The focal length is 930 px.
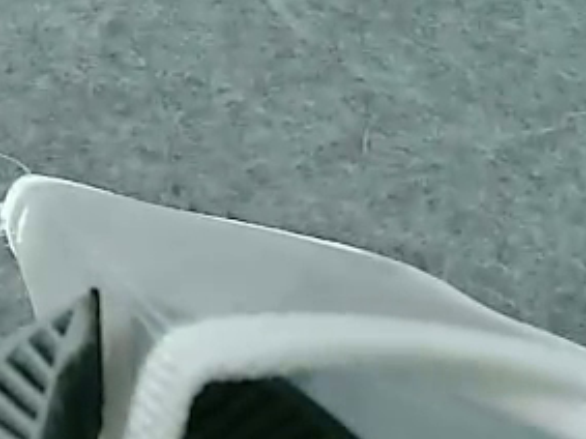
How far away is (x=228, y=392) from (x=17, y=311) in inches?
7.14

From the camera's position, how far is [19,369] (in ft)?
0.369

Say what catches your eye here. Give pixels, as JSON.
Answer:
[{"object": "pouch", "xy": [379, 342]}]

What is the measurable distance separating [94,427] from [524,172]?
0.243 metres

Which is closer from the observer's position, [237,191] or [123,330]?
[123,330]

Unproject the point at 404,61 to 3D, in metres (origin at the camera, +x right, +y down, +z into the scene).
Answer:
(0.042, -0.059, 0.352)

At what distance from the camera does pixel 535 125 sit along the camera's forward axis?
1.137 feet

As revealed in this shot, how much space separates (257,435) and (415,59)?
0.268 meters

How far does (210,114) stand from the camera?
0.324 m

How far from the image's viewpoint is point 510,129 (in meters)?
0.344

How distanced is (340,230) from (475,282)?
0.046 metres

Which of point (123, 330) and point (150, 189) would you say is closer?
point (123, 330)

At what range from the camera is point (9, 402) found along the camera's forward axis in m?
0.105

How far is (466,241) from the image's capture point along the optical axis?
0.316 m

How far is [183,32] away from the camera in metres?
0.342

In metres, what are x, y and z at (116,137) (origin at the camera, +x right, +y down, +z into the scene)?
(-0.060, -0.028, 0.313)

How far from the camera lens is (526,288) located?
1.016ft
